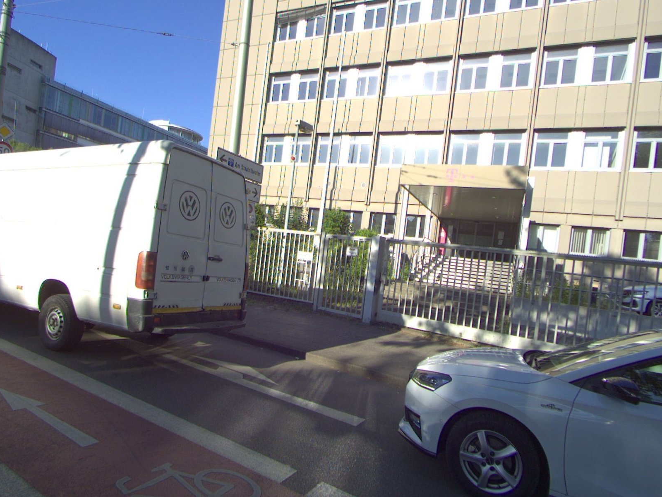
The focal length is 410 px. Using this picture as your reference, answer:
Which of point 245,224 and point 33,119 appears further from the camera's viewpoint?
point 33,119

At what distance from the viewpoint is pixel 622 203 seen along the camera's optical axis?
887 inches

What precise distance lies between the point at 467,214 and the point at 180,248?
2088 cm

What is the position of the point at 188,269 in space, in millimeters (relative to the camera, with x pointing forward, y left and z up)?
(4832, 1717, -249)

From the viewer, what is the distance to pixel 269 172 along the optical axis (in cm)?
3153

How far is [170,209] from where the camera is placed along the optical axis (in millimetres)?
4613

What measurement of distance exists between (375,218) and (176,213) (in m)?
25.6

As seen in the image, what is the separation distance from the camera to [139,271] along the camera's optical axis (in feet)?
14.1

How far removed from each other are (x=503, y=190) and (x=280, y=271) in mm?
9629

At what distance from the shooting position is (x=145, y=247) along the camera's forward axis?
14.3ft

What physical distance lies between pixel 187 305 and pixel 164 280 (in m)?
0.49

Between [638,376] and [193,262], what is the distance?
4333 millimetres

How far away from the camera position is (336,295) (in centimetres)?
1246

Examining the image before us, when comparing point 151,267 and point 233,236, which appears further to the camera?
point 233,236

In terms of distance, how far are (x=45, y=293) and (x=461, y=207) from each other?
19.3 meters

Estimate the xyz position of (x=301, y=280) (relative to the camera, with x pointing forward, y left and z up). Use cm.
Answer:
(1101, 82, -84)

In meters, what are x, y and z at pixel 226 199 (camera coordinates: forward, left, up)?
(5.48, 1.42, 0.64)

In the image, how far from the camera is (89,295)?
462cm

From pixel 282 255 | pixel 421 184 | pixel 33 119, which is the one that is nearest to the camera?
pixel 282 255

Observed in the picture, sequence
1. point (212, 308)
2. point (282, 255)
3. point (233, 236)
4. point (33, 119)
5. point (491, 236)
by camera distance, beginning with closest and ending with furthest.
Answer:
point (212, 308), point (233, 236), point (282, 255), point (491, 236), point (33, 119)

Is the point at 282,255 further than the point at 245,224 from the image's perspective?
Yes

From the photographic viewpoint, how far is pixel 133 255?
14.3 ft

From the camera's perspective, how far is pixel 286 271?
12129 millimetres
